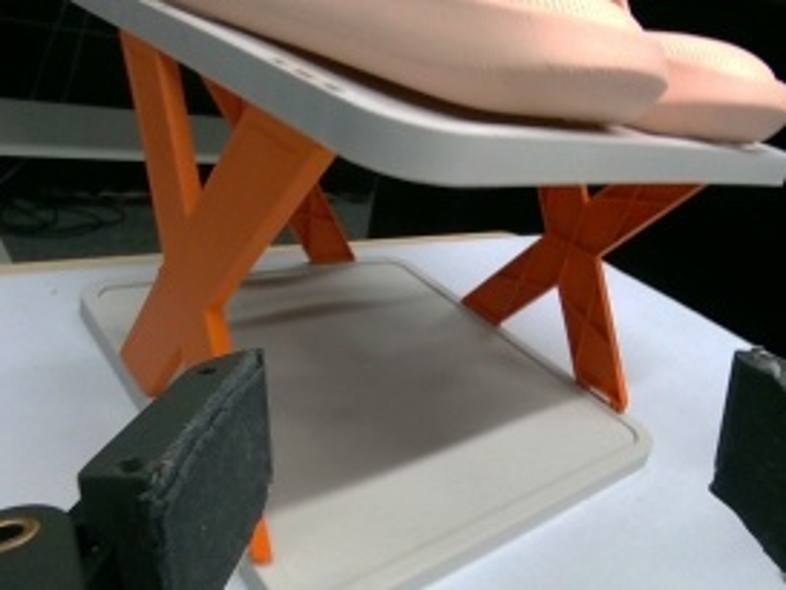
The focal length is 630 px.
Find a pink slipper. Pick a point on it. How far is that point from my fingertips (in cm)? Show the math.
Where the fingertips would meet: pixel (493, 387), depth ≈ 11.4 cm
Pink slipper: pixel (726, 102), depth ≈ 21.7 cm
Forward = object depth - fingertip depth = 21.7 - 11.4 = 10.3 cm
Right of the fingertips ≈ 9.0 cm
Down from the fingertips ≈ -9.3 cm
Straight-line distance = √(forward² + right² + down²) = √(10.3² + 9.0² + (-9.3)²) = 16.5 cm
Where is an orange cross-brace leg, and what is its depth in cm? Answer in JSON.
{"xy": [591, 223], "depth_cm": 36.9}
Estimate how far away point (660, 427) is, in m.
0.40
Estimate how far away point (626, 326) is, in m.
0.53
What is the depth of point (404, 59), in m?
0.17
